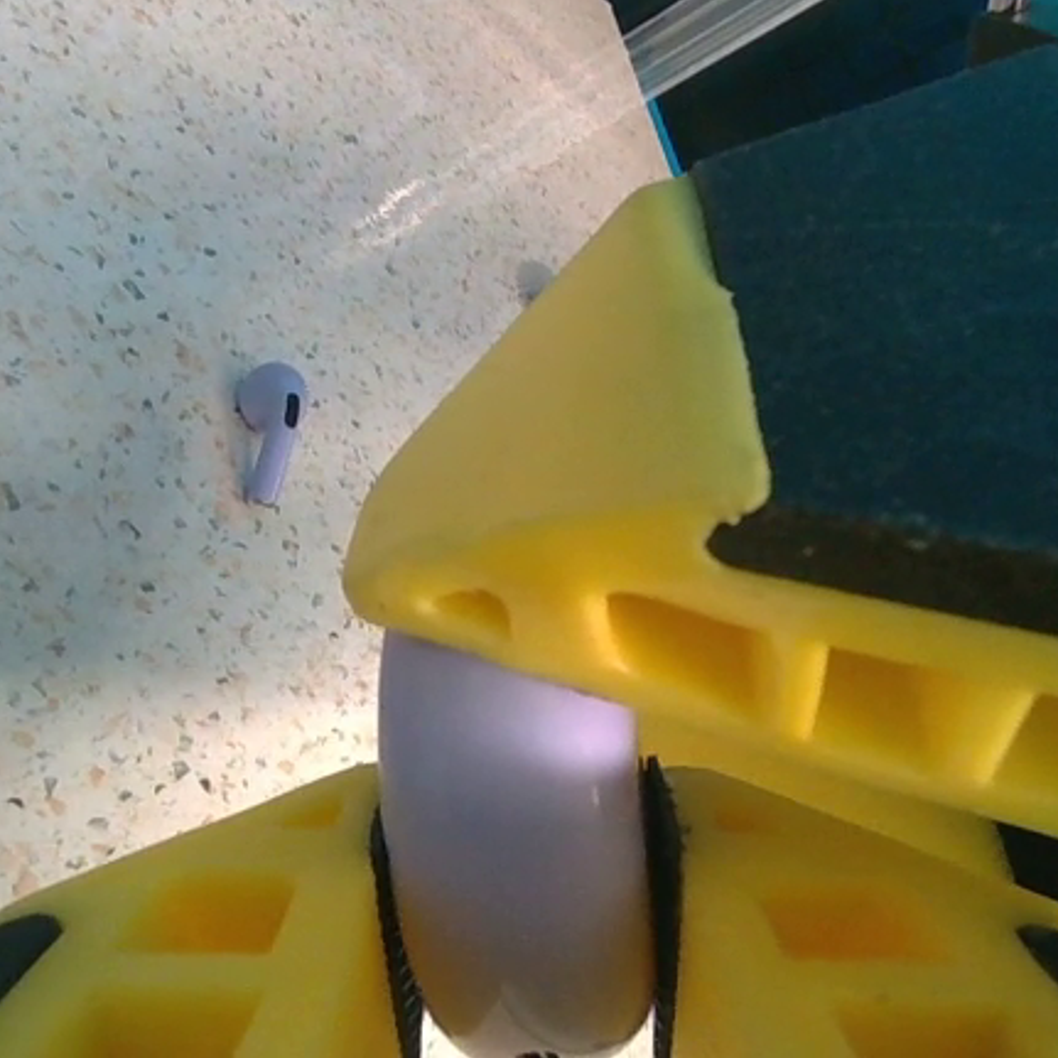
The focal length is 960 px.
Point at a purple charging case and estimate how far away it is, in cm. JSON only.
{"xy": [509, 867], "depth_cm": 6.6}
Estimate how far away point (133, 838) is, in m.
0.147
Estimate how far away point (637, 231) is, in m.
0.067
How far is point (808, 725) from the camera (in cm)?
6.1
